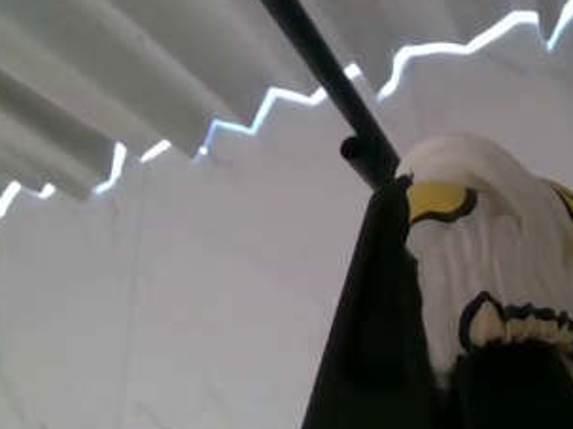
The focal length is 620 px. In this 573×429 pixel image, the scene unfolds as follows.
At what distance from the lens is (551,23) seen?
1266 mm

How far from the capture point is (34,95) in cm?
149.6

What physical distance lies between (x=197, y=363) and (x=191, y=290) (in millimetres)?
176

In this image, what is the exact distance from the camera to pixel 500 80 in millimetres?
1320

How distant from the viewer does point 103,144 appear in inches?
66.34

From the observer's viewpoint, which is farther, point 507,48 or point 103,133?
point 103,133

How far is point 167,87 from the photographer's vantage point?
1.507 metres

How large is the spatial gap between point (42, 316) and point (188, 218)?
0.476 meters

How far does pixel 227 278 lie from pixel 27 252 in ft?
2.165

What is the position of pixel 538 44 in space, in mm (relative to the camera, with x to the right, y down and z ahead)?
(555, -377, 1297)

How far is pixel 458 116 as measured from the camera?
1336 millimetres

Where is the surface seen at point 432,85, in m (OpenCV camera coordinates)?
(0.338, -0.298, 1.395)

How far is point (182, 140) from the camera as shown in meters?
1.620

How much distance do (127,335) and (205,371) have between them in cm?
24.7

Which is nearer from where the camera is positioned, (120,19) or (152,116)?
(120,19)

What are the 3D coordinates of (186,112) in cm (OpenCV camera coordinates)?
(-24.7, -25.6, 158.2)

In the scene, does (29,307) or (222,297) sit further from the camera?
(29,307)

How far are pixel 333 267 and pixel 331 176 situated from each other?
22.0 centimetres

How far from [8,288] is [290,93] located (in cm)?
93.6

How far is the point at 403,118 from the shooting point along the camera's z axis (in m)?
1.399

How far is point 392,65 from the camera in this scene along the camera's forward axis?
1.463 metres
